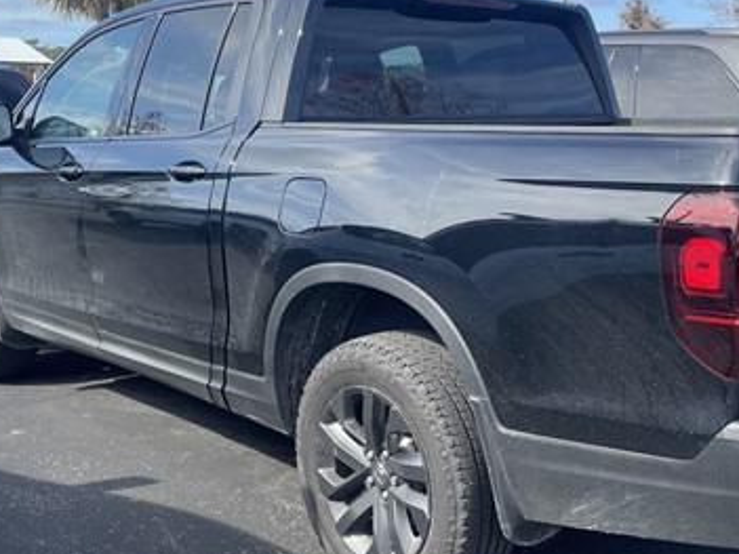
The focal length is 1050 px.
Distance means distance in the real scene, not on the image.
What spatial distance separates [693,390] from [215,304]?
75.3 inches

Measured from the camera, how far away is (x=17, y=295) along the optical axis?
17.2ft

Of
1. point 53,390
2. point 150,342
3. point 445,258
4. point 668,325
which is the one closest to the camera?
point 668,325

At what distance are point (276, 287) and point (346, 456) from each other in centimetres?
60

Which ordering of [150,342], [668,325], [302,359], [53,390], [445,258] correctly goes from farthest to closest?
[53,390] → [150,342] → [302,359] → [445,258] → [668,325]

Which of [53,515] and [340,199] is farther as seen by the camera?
[53,515]

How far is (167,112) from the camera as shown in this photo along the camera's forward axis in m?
4.20

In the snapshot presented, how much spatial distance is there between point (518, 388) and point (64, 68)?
3158 millimetres

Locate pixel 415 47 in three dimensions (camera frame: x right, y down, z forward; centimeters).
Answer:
(18, -87, 395)

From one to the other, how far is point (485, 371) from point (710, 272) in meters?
0.73

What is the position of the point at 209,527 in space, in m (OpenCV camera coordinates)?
(-0.57, 0.90, 3.91)

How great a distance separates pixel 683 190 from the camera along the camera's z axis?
7.79ft

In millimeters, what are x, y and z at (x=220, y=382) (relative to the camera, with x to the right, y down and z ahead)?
(-536, 380, 3900)

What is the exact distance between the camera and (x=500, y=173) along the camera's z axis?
9.13 feet

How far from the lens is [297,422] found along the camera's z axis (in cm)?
355

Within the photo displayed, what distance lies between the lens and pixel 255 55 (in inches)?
148

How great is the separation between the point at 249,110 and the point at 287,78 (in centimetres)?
18

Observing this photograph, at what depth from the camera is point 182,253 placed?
3.93 m

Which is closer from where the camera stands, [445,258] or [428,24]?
[445,258]

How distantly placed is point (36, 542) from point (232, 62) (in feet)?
6.00

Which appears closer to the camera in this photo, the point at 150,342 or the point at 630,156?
the point at 630,156

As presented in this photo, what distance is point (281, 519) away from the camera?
13.0 ft

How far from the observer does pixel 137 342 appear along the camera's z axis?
4.33 metres
